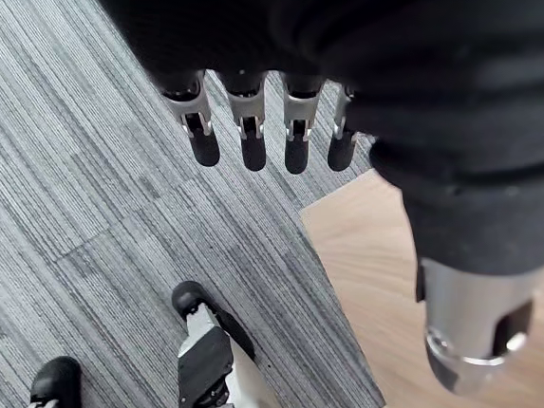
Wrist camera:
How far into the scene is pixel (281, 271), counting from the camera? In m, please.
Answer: 0.55
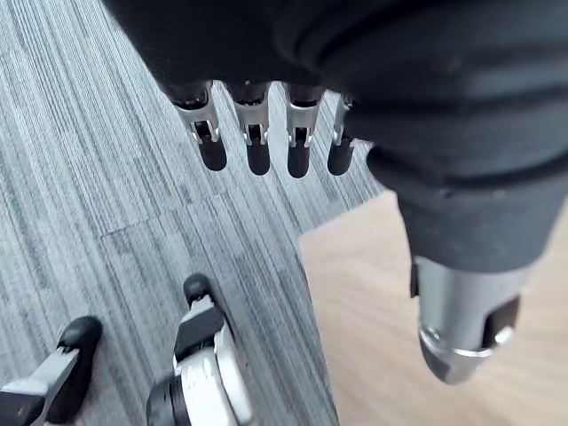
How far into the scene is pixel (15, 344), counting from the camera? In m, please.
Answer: 0.49
